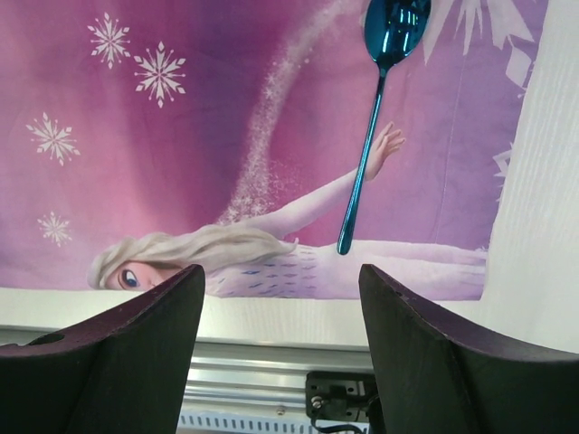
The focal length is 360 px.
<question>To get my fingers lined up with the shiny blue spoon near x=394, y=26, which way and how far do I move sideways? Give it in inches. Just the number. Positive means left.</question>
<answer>-2.8</answer>
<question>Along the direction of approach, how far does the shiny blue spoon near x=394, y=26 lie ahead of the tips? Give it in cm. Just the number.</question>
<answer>15.7</answer>
